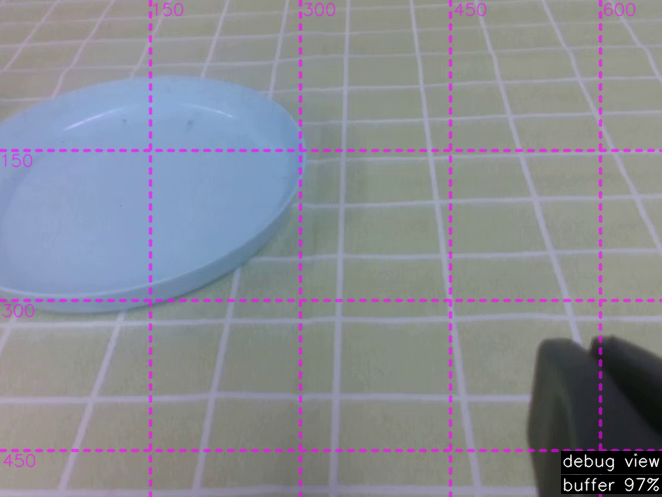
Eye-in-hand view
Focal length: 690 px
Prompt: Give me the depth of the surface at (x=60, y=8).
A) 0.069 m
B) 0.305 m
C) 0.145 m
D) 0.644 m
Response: D

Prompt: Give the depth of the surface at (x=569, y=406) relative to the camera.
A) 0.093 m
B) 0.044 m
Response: A

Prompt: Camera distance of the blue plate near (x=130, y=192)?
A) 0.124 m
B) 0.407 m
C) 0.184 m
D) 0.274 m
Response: B

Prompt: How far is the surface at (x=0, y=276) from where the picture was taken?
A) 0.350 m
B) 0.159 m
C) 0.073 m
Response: A

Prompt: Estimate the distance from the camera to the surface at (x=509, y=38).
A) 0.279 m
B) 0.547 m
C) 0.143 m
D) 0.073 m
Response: B

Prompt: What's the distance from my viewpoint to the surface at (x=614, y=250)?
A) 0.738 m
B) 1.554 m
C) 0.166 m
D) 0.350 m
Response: D

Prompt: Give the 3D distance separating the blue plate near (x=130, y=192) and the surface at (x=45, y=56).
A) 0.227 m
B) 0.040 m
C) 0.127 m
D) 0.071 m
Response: A

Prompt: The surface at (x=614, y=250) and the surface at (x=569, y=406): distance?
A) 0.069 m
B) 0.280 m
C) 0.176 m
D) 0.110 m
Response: B

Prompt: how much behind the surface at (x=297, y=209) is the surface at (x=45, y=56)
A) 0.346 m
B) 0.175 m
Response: B

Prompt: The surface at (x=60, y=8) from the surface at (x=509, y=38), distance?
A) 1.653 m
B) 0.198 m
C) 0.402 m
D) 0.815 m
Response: C

